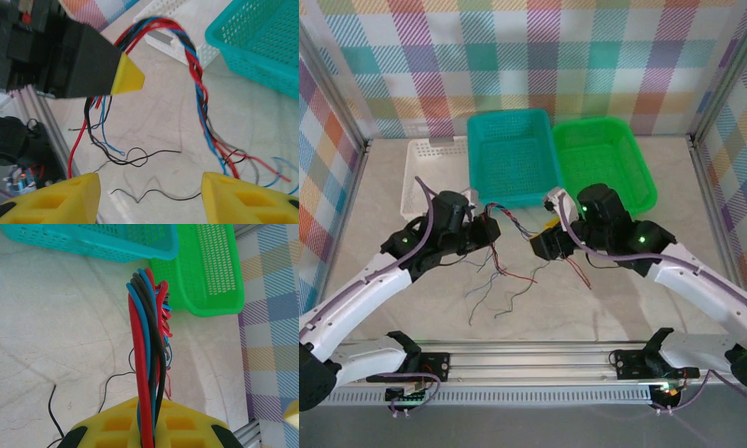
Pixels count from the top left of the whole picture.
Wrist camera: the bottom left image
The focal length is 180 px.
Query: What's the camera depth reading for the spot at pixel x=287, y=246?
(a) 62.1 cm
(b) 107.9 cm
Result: (a)
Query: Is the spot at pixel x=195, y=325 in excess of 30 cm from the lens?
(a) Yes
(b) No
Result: (a)
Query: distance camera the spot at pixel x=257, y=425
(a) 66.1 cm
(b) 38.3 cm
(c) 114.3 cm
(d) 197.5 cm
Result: (a)
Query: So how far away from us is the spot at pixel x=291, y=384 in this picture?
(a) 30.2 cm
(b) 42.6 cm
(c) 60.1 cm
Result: (c)
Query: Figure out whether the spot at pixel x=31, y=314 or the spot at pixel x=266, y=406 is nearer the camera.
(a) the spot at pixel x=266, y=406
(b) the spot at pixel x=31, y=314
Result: (b)
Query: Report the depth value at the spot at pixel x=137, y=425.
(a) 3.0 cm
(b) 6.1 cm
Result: (b)
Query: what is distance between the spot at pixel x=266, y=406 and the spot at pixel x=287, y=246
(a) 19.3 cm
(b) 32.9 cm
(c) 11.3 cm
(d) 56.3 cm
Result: (d)
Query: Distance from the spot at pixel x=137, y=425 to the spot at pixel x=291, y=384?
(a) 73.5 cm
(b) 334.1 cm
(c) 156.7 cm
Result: (a)
